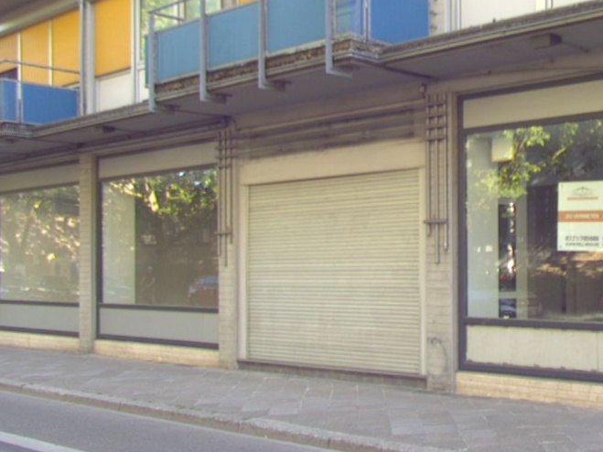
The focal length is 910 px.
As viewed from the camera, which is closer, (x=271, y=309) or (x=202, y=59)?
(x=202, y=59)

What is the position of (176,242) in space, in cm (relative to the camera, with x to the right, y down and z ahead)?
(-290, 39, 2218)

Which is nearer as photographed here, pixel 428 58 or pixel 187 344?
pixel 428 58

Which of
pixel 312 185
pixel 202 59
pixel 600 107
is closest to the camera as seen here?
pixel 600 107

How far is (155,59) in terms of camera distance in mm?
12369

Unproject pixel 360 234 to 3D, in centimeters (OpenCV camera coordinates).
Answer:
(76, 10, 1152)

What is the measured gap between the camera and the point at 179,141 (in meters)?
14.5

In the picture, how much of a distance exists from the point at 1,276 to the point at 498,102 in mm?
12705

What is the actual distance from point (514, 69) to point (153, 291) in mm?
13610

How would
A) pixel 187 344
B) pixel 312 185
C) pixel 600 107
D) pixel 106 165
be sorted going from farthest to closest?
pixel 106 165
pixel 187 344
pixel 312 185
pixel 600 107

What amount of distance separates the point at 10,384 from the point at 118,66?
5.49 m

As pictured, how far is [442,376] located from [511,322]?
1124mm

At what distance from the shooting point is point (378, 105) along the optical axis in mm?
11208

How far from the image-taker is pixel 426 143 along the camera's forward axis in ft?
35.1

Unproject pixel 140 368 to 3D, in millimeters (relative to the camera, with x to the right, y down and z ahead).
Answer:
(-2417, 2133, 14323)

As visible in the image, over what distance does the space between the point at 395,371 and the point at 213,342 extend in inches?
145

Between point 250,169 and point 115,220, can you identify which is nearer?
point 250,169

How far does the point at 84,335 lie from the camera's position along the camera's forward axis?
1626cm

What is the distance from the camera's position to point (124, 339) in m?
15.5

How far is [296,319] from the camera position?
40.6ft

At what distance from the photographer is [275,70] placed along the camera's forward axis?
10.5 m

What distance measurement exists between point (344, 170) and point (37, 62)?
856 cm

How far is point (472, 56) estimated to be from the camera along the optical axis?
9.45 m
